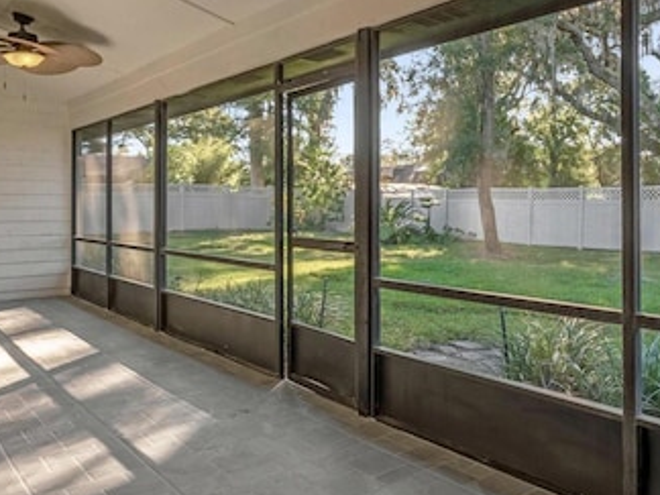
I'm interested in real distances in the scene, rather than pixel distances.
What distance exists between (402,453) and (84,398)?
220cm

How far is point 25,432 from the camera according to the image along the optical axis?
148 inches

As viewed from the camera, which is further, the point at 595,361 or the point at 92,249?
the point at 92,249

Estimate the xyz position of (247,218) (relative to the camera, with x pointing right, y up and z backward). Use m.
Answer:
(-0.63, 0.24, -5.15)

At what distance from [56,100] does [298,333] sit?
5.79 meters

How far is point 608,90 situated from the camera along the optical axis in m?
2.51

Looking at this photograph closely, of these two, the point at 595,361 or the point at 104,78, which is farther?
the point at 104,78

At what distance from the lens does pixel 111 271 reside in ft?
24.7

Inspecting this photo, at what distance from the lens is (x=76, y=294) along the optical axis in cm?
862

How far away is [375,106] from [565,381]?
190 centimetres

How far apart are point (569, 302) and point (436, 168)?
3.89ft

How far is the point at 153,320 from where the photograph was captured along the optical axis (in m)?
6.40

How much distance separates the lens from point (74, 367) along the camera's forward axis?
5.09m

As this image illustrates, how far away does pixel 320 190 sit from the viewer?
4352mm

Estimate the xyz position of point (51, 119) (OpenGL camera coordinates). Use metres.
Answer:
(-3.50, 1.68, -8.60)

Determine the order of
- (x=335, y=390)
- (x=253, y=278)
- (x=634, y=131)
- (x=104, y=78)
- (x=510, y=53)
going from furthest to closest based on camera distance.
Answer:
1. (x=104, y=78)
2. (x=253, y=278)
3. (x=335, y=390)
4. (x=510, y=53)
5. (x=634, y=131)

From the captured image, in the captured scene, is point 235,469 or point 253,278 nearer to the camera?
point 235,469

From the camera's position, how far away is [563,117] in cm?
276

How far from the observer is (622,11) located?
2.34 meters

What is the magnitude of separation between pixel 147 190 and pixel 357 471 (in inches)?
173

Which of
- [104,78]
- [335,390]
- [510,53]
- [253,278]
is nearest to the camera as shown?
[510,53]

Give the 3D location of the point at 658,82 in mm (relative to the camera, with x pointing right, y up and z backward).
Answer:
(1349, 677, -2342)

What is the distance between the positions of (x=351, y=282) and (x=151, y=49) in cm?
313
